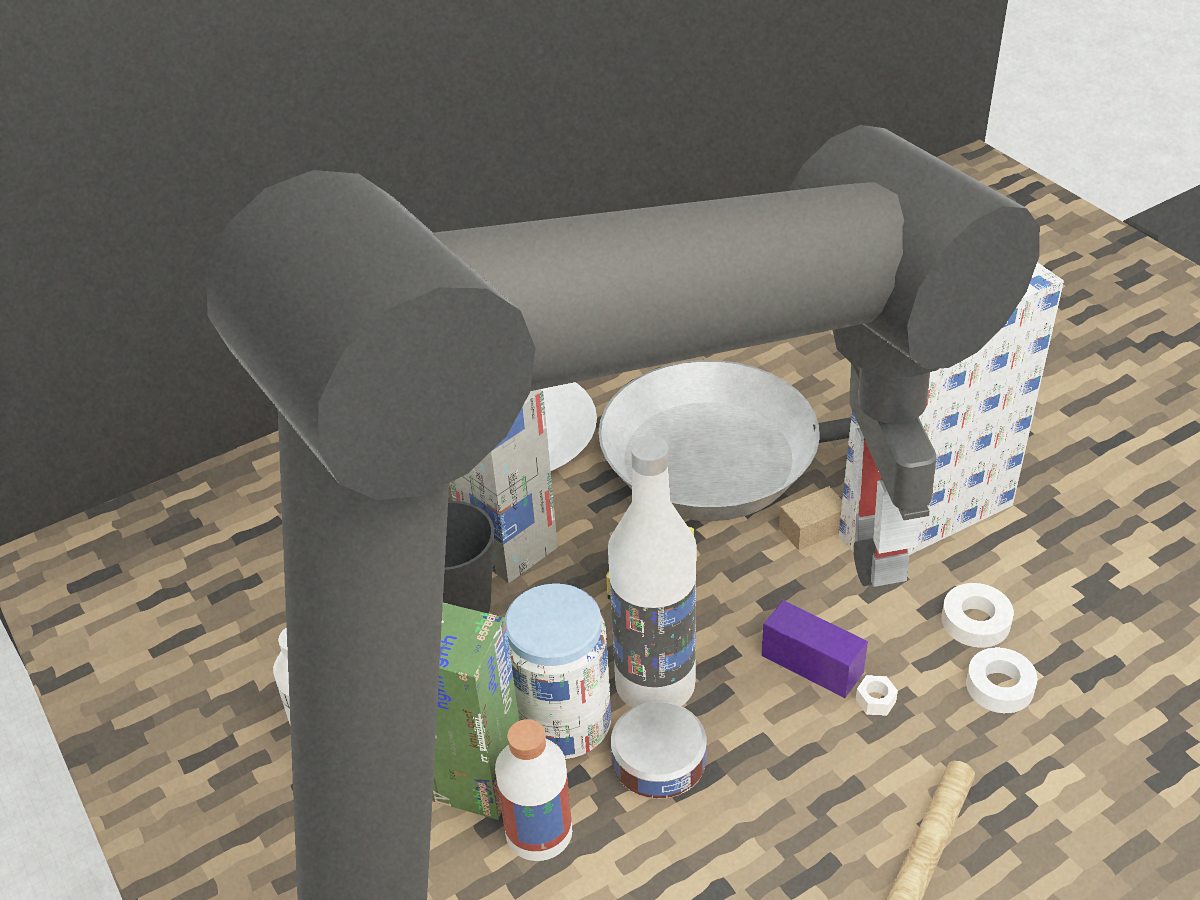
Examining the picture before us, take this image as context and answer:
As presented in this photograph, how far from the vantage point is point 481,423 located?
0.616 m

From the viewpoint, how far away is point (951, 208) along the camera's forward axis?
76.7 centimetres

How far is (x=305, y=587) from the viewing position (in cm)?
67.6

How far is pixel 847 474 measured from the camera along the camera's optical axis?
1368 millimetres

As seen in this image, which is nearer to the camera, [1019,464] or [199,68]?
[199,68]

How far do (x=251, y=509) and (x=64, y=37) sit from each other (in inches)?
20.66

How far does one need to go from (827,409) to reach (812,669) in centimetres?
39.5

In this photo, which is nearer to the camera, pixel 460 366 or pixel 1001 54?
pixel 460 366

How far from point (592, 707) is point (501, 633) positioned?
0.476ft

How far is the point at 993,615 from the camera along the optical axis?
4.387 ft

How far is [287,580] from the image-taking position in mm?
695

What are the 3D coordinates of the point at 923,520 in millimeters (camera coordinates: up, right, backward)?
(-71, 326, -1384)

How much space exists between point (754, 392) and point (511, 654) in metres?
0.533

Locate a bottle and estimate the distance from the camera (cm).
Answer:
[533, 793], 110.5 cm

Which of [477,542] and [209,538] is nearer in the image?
[477,542]

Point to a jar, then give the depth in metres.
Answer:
(561,665), 1.157 metres

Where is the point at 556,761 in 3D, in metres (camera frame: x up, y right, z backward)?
(-0.253, -0.035, -1.115)

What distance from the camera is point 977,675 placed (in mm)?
1272

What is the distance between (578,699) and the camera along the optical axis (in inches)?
46.71
